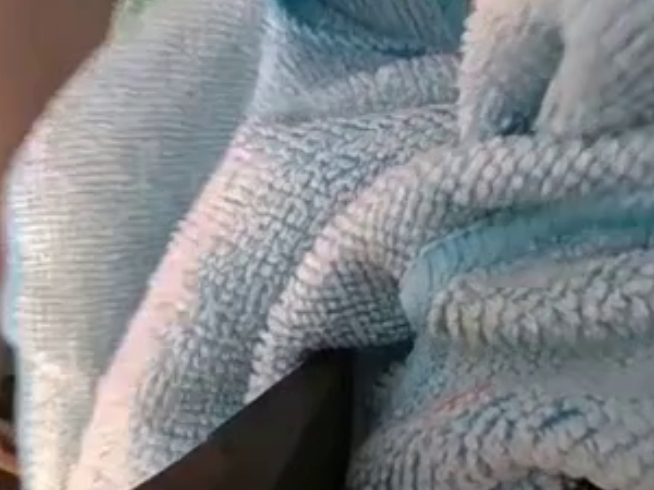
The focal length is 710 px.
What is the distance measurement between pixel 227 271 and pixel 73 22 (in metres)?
0.13

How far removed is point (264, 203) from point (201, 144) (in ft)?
0.10

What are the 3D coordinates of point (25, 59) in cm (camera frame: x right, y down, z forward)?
(-8.7, -5.3, 21.2)

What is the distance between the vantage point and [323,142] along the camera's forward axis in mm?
99

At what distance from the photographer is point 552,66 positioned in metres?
0.07

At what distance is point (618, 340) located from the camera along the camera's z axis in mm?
67

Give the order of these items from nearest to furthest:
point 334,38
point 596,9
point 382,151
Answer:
point 596,9 → point 382,151 → point 334,38

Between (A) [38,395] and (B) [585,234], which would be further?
(A) [38,395]

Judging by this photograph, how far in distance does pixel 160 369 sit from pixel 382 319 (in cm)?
3.5

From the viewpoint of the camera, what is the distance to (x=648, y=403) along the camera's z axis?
6.3 centimetres

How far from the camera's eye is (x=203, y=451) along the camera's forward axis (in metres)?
0.07

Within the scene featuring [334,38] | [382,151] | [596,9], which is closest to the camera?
[596,9]

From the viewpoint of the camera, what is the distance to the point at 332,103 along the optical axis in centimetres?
11.0

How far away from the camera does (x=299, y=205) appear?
0.10 m

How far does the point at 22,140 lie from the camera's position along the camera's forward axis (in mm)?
224

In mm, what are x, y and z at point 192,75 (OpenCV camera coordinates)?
(-23, -29, 126)

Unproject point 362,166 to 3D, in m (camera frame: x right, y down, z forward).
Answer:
(0.005, -0.010, 0.094)

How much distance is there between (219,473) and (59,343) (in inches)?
2.89

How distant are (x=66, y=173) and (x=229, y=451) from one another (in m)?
0.07

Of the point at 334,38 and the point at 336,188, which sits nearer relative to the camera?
the point at 336,188

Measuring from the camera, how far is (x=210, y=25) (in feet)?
0.41

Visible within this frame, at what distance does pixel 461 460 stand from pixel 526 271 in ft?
0.07

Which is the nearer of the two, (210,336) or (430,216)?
(430,216)
